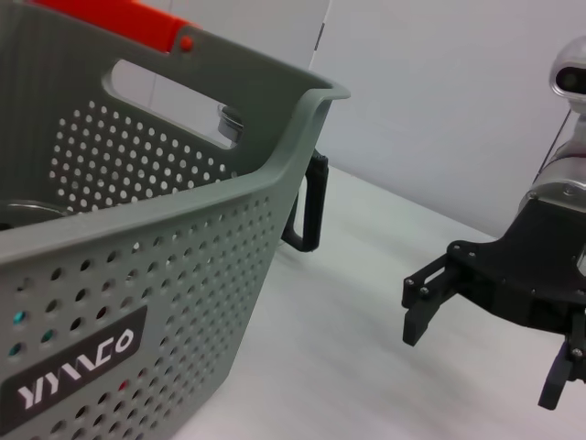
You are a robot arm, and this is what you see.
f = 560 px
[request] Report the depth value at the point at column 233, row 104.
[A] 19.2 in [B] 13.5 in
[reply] [B] 13.5 in
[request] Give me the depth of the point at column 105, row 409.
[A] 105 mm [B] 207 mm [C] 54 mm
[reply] [B] 207 mm
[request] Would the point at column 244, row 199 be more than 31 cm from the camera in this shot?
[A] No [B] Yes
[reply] [A] No
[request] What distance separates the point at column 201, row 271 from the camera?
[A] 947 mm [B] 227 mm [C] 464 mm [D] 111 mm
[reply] [B] 227 mm
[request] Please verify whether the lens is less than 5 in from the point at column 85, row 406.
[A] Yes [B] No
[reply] [B] No
